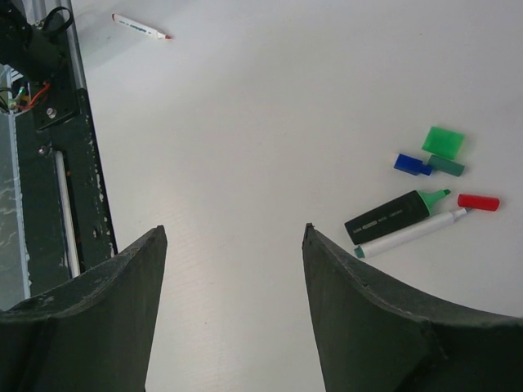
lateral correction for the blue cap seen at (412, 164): 17.0 cm to the right
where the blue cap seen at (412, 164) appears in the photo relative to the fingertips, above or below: above
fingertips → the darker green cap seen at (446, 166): 27.3 cm
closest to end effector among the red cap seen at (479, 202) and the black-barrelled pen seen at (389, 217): the black-barrelled pen
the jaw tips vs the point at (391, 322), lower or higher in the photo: higher
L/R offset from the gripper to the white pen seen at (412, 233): 16.2 cm to the right
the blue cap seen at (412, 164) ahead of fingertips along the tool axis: 15.5 cm
